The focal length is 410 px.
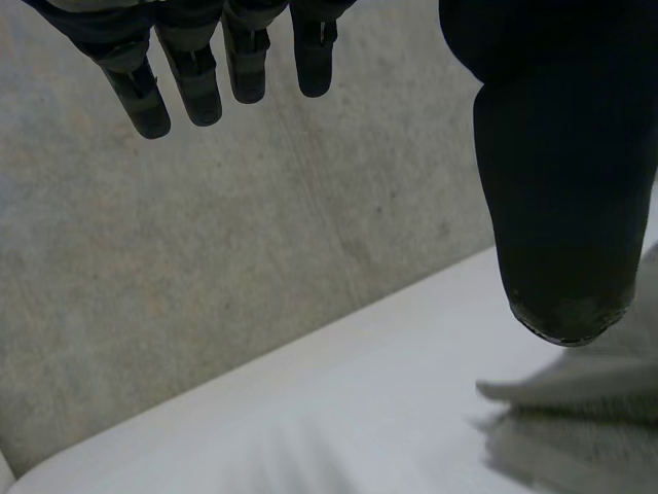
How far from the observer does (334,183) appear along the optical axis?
706mm

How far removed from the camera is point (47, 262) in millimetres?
583

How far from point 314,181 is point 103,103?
34.2cm

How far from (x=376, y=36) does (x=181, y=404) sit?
27.53 inches

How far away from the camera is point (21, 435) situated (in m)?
0.58

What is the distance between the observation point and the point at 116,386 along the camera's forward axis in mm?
612

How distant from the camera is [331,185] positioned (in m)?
0.70

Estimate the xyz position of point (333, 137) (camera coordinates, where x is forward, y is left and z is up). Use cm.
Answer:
(70.5, -0.6, 19.7)

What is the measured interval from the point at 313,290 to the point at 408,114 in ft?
1.21

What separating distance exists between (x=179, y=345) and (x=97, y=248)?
0.19 m

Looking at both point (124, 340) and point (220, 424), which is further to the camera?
point (124, 340)

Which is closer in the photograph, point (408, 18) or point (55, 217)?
point (55, 217)

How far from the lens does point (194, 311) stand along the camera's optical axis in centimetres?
64.3

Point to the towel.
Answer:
(586, 422)

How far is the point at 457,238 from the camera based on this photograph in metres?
0.78

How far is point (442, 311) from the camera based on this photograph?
1.952 feet

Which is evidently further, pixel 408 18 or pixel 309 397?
pixel 408 18

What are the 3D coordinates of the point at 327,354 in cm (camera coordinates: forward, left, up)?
(59.2, 0.4, -15.3)
